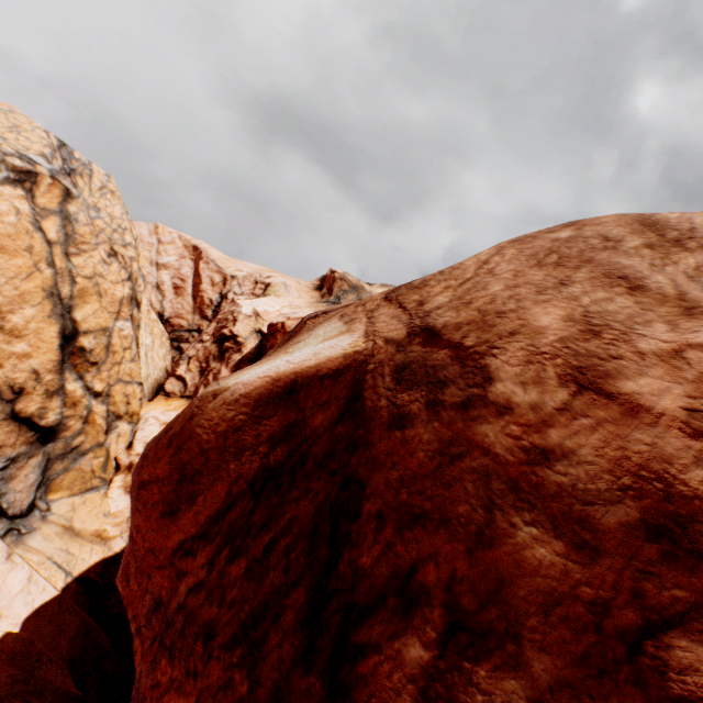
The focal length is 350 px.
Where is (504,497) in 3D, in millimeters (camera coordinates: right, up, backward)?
(877, -833, -2012)

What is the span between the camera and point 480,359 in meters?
2.47

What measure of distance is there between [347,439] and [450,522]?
1.00 meters

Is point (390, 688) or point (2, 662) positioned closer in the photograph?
point (390, 688)

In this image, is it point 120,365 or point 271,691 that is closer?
point 271,691

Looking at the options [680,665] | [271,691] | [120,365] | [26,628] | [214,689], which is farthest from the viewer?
[120,365]

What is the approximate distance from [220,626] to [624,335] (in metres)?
3.89

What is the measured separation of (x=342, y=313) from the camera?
420 cm

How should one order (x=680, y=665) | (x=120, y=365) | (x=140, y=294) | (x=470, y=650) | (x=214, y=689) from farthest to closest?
(x=140, y=294) > (x=120, y=365) > (x=214, y=689) > (x=470, y=650) > (x=680, y=665)

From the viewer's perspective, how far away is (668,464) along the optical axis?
175 centimetres

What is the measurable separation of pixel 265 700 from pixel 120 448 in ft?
79.8

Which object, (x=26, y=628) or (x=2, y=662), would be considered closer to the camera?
(x=2, y=662)

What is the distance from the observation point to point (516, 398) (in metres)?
2.17

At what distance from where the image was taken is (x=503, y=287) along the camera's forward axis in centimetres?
307

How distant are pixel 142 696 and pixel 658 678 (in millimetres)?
4954

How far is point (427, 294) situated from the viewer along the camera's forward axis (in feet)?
11.5

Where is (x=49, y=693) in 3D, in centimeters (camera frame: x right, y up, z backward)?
(-601, -683, -701)

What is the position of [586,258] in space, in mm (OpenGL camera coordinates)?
(2189, 866, -3281)

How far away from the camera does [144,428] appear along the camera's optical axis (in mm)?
23453

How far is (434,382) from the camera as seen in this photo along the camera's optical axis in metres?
2.57

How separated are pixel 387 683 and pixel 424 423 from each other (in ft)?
4.99

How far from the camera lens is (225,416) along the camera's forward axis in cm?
344

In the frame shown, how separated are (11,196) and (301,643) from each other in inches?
866
